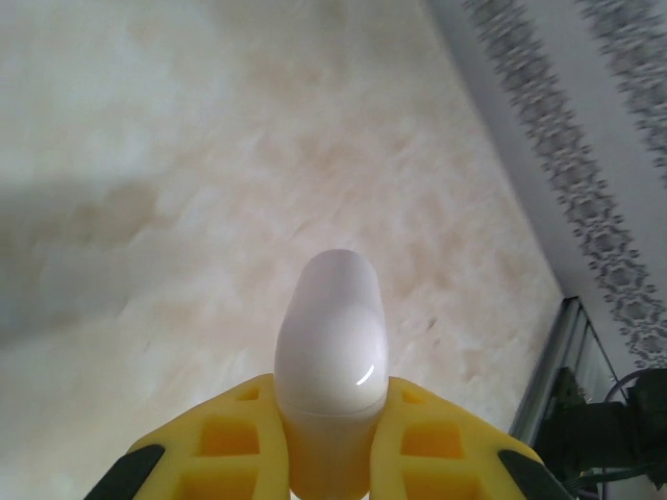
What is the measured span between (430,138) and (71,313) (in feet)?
1.37

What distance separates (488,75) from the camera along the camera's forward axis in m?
0.68

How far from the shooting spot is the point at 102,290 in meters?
0.17

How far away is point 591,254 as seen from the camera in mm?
657

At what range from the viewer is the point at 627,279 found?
2.087 feet

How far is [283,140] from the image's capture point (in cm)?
29.0

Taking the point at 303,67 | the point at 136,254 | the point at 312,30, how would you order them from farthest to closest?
the point at 312,30 > the point at 303,67 > the point at 136,254

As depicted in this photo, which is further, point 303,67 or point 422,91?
point 422,91

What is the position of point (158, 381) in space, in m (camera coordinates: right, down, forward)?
(-0.073, 0.056, 0.177)

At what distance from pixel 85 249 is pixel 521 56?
695 mm

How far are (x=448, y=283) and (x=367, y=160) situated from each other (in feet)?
0.45

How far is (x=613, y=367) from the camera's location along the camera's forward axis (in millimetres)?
682

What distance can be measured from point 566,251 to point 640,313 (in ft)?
0.46

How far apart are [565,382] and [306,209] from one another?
1.359 feet

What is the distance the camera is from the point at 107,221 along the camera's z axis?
18.5 cm

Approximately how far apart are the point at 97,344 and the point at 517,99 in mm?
701

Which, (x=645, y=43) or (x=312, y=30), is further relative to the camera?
(x=645, y=43)

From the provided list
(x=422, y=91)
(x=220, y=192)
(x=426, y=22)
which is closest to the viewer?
(x=220, y=192)

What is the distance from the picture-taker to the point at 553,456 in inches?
16.29

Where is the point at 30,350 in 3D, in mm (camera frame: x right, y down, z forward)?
(-109, 36, 149)

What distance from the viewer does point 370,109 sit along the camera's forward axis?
0.39m

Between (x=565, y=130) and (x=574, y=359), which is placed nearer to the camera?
(x=574, y=359)

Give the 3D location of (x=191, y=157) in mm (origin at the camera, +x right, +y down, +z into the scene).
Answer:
(-76, -53, 229)
